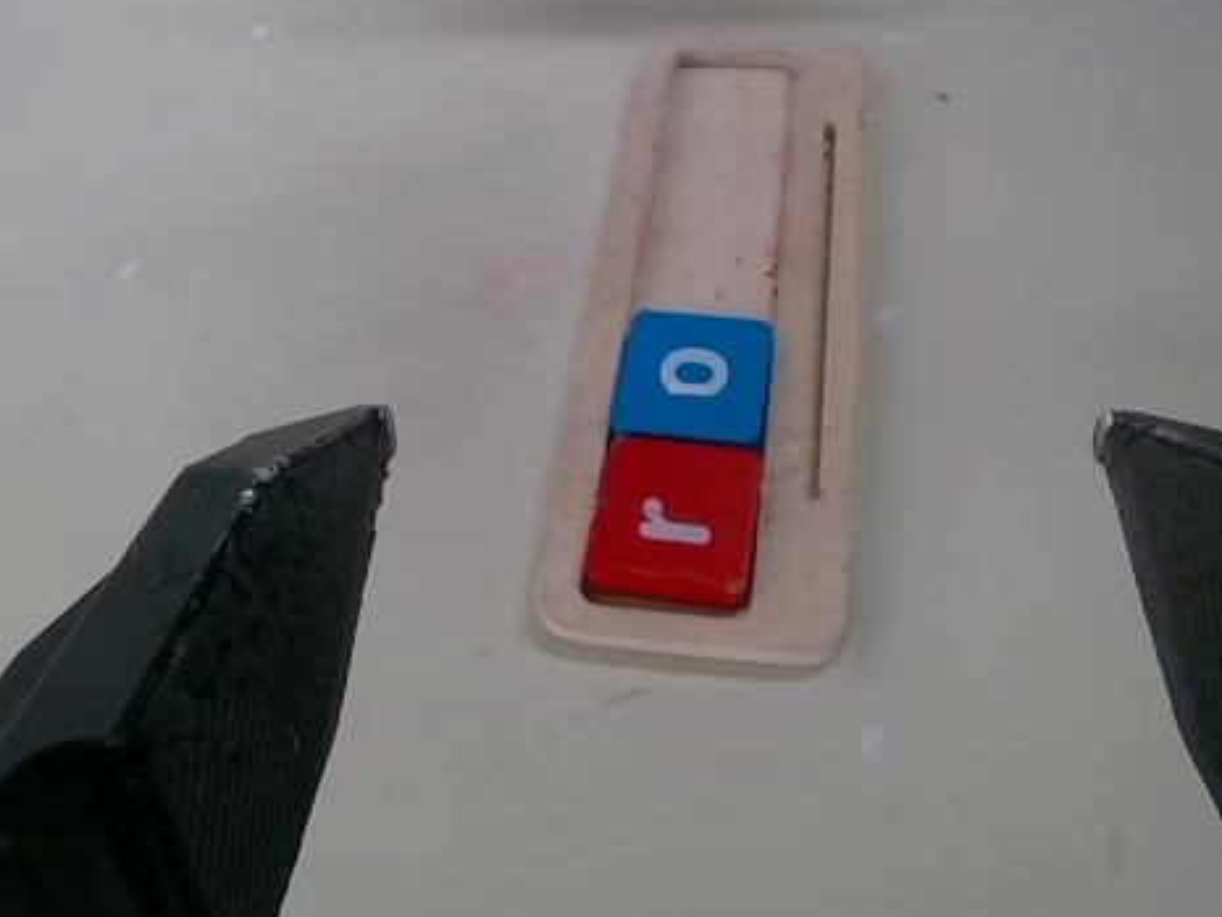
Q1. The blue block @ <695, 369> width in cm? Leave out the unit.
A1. 3.2

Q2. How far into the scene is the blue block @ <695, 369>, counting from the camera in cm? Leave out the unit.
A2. 21.5

